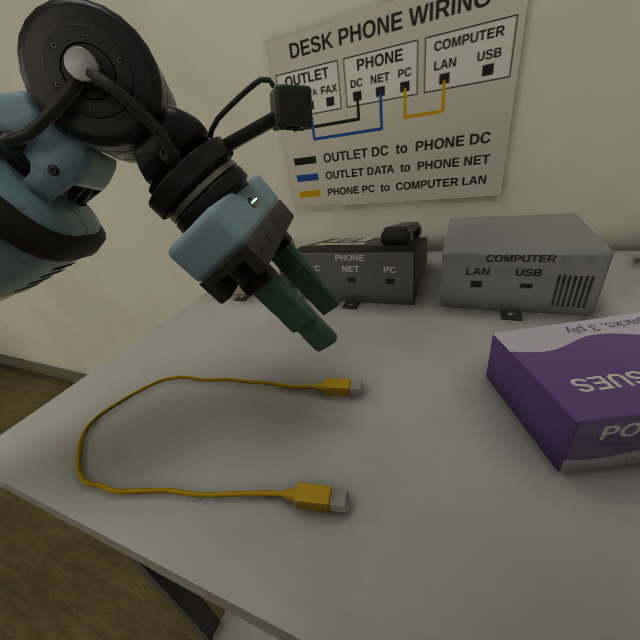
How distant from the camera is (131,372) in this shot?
43.1 centimetres

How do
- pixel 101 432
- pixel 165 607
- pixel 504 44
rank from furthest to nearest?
pixel 165 607, pixel 504 44, pixel 101 432

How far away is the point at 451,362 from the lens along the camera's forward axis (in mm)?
359

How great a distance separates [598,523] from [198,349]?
1.459 ft

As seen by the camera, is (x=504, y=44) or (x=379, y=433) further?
(x=504, y=44)

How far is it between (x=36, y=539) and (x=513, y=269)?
1524 millimetres

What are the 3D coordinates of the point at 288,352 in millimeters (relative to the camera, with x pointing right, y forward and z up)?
(-42, 420, -43)

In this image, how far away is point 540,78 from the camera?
0.478m

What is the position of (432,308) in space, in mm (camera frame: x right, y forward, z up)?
(164, 464, 17)

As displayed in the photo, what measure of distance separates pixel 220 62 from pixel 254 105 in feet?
0.326

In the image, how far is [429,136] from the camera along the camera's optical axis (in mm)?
565

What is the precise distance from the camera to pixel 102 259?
1110mm

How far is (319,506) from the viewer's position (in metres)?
0.232

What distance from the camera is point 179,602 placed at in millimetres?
584

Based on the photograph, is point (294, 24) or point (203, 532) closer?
point (203, 532)

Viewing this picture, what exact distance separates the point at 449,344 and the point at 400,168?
15.33 inches

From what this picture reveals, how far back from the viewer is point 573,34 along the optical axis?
0.444 meters

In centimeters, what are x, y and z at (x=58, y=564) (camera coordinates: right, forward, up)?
(-78.1, 94.9, -73.0)

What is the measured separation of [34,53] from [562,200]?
683 mm

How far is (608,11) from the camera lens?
0.422 metres

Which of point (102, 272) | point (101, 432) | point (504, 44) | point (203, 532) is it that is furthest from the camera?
point (102, 272)

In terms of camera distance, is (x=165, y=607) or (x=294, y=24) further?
(x=165, y=607)

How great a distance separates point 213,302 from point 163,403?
258 millimetres
